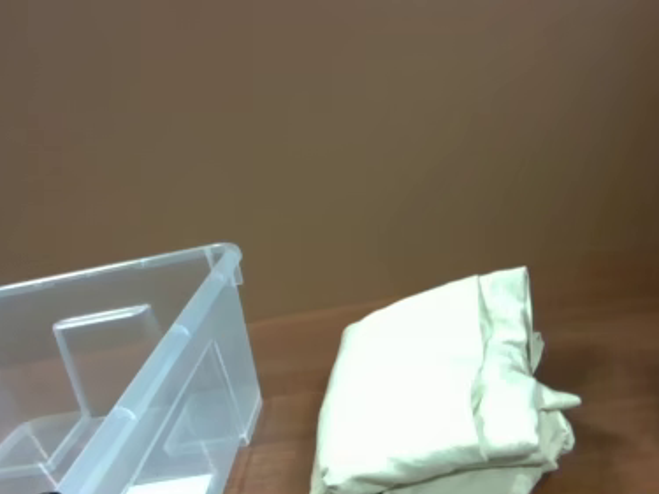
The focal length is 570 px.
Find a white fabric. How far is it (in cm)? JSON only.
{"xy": [445, 431], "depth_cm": 30.8}
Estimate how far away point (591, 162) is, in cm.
56.6
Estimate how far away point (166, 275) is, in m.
0.473
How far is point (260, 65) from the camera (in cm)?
52.6
